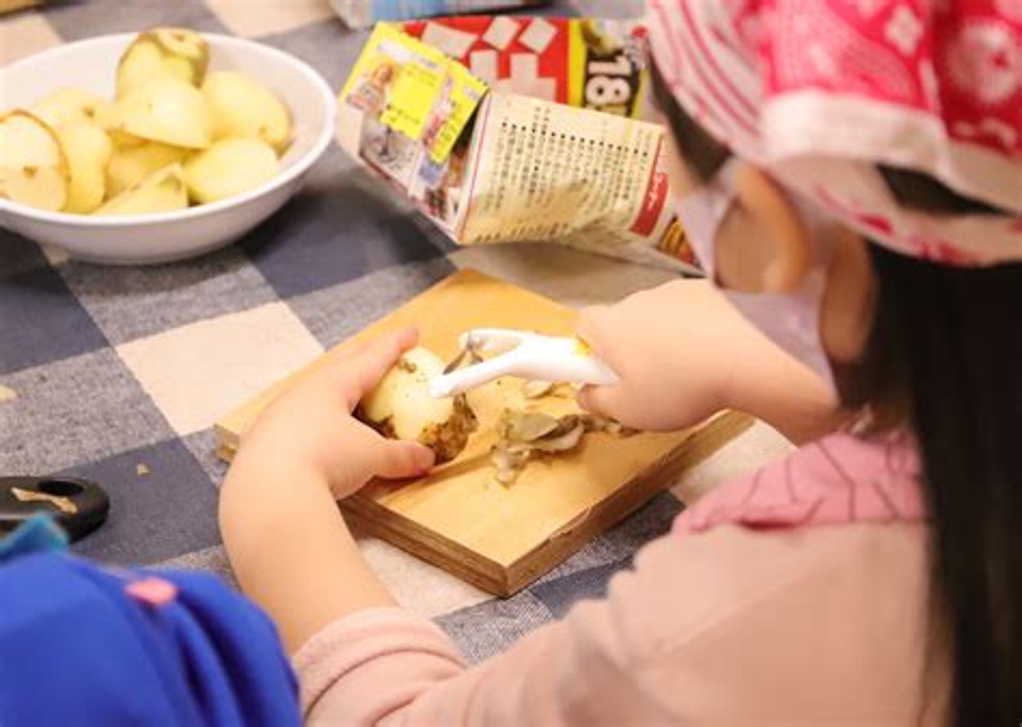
<question>the depth at the pink long sleeve shirt?</question>
<answer>0.95 metres</answer>
<question>How far does the wooden cutting board lie from the point of view of this shot?</question>
<answer>1.23 metres</answer>
<question>What's the camera's distance to the cut potato in bowl at [164, 113]?</question>
<answer>1.42 metres</answer>
<question>Estimate the camera's range to the packaging in background at [516, 134].</question>
<answer>1.38 metres</answer>
<question>How far into the scene is point [962, 456], counting from the camera?</question>
<answer>0.93 metres</answer>
<question>Work out how far the peeled potato piece at [419, 406] is from the camera's viewpoint.</question>
<answer>1.25 metres</answer>
<question>Which is nearest the camera out of point [725, 218] and point [249, 555]?</question>
<answer>point [725, 218]</answer>
<question>distance from the wooden cutting board at [471, 490] to the peeled potato piece at [419, 406]?</question>
<answer>0.05 metres</answer>
